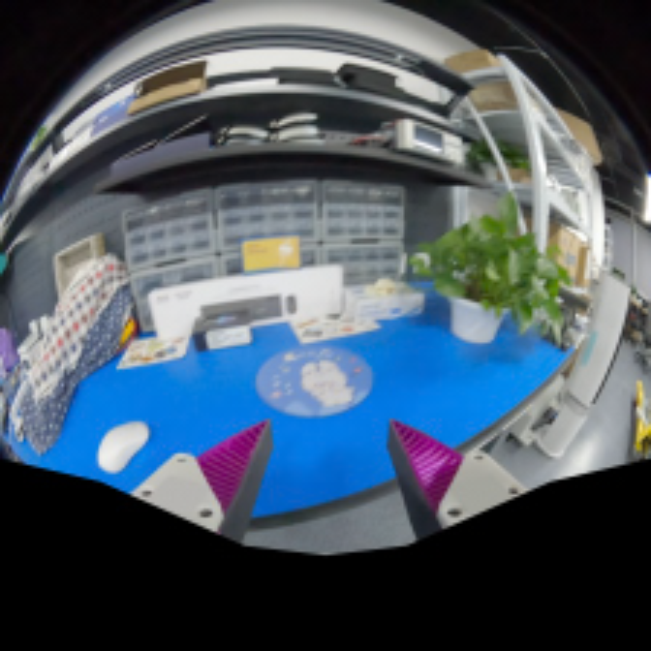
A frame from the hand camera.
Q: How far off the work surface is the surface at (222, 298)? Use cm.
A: 9.2 centimeters
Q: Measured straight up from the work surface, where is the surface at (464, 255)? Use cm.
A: 20.6 centimeters
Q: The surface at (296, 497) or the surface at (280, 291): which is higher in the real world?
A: the surface at (280, 291)
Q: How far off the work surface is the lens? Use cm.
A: 29.0 centimeters
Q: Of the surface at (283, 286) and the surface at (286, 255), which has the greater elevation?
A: the surface at (286, 255)
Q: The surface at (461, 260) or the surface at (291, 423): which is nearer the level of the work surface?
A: the surface at (291, 423)
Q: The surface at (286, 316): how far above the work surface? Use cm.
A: 1.8 centimeters
